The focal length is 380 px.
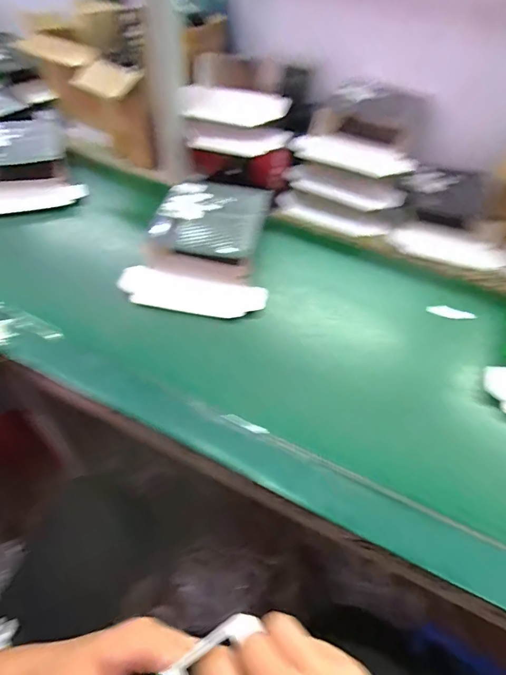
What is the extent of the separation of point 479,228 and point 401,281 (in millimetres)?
227

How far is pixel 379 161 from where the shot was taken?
722mm

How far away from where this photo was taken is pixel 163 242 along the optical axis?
2.093 feet

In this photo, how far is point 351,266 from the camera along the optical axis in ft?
1.986

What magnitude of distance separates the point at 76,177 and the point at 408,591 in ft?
3.939

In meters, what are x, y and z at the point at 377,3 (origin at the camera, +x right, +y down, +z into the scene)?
(0.358, -0.958, 1.099)

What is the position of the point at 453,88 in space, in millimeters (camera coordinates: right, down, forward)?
(746, -926, 1421)

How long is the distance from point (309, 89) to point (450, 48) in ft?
2.965

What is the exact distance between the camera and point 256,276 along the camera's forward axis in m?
0.602

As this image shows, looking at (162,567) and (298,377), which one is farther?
(162,567)

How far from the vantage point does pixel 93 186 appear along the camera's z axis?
2.516ft

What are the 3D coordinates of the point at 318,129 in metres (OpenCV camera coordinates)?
(0.121, -0.387, 0.711)

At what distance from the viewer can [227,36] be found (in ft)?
2.664

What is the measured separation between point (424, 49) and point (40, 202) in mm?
1344

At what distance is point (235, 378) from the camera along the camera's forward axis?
0.610 m

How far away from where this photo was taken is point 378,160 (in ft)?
2.373

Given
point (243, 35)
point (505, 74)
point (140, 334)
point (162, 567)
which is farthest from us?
point (505, 74)

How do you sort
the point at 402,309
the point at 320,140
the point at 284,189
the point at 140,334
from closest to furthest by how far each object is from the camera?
the point at 140,334
the point at 402,309
the point at 320,140
the point at 284,189

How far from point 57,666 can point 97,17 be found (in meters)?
0.991

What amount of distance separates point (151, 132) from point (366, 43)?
2.590 feet

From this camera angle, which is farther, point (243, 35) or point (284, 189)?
point (243, 35)

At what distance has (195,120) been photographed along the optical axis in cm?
71.8

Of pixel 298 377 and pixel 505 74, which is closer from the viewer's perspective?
pixel 298 377
